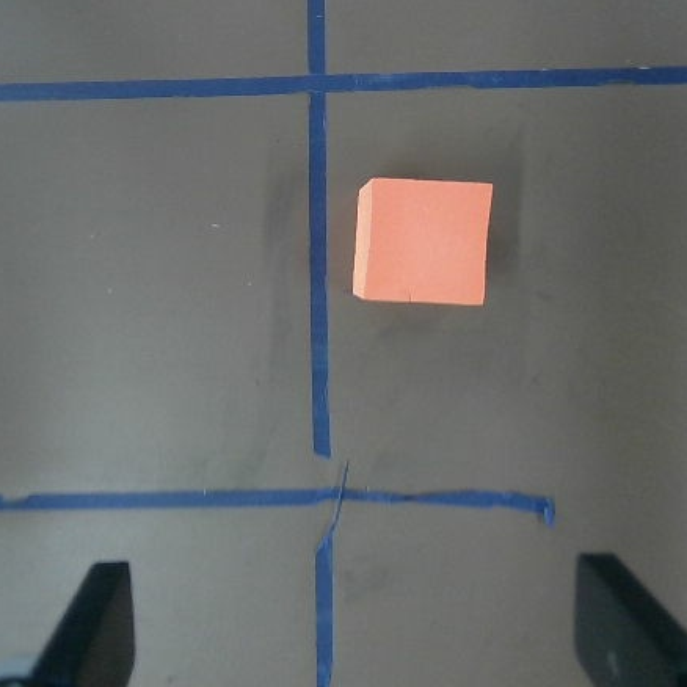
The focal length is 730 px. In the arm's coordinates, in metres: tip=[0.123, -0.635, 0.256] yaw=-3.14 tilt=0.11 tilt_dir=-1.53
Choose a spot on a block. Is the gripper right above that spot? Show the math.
Block: pixel (422, 228)
Spot straight below the gripper: (322, 413)
Offset right in the picture ≈ 0.050 m
Offset up in the picture ≈ 0.099 m
Picture right, in the arm's axes = (cos(yaw), sin(yaw)) = (cos(-3.14), sin(-3.14)) = (-1.000, -0.002)
Picture up, in the arm's axes = (-sin(yaw), cos(yaw)) = (0.002, -1.000)
Move = offset right × picture right + offset up × picture up = 0.050 × (-1.000, -0.002) + 0.099 × (0.002, -1.000) = (-0.050, -0.099) m
Goal = tip + move = (0.123, -0.635) + (-0.050, -0.099) = (0.073, -0.734) m
Distance to move = √((-0.050)² + (-0.099)²) = 0.111 m
Lined up (within 0.02 m)? 0.111 ≥ 0.02, so no
